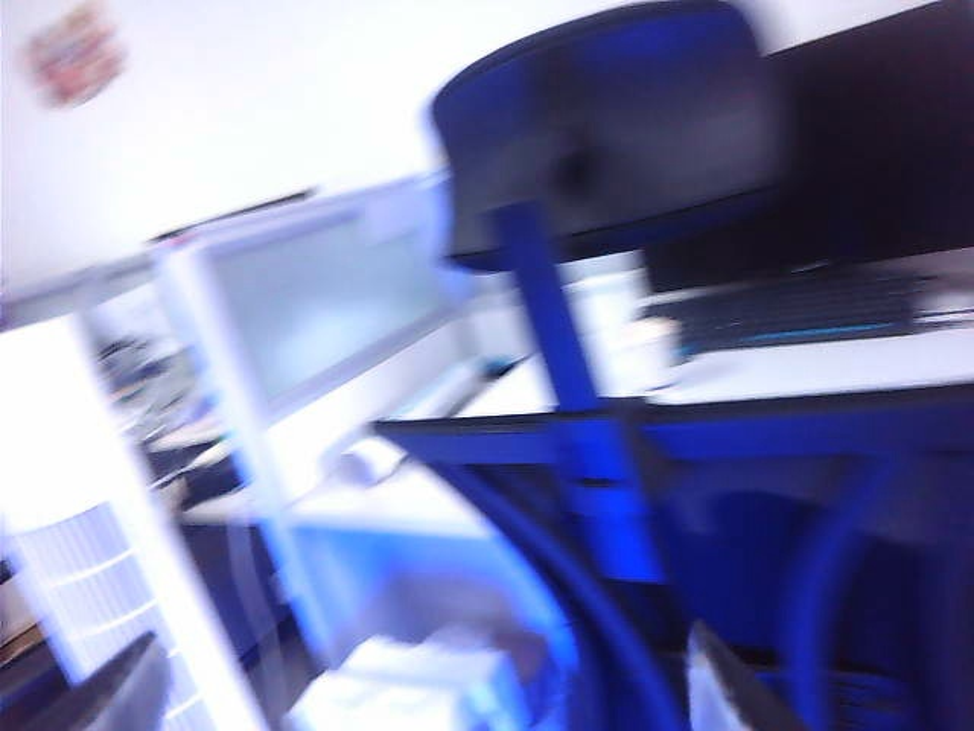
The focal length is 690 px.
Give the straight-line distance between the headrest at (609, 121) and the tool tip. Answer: approx 37.5 cm
